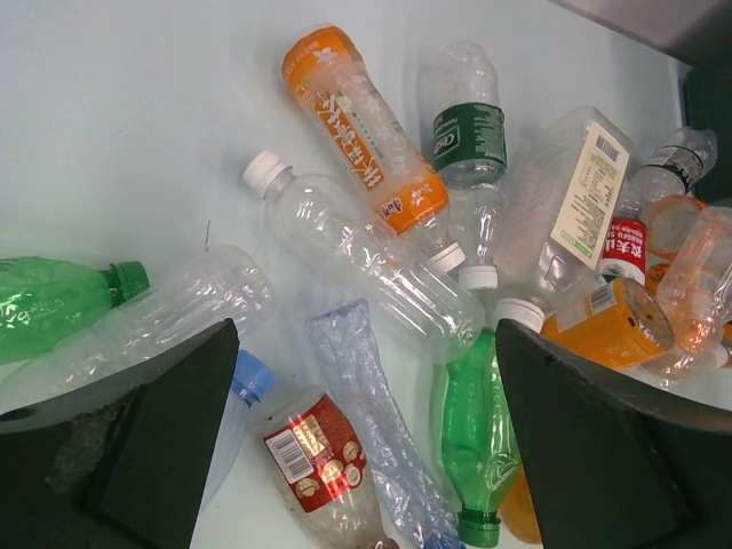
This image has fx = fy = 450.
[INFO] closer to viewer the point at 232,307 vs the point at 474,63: The point at 232,307
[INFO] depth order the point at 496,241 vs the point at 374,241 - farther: The point at 496,241
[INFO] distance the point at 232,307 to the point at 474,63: 0.30 meters
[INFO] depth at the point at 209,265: 0.29 meters
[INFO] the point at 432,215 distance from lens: 0.35 meters
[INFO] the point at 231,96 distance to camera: 0.37 meters
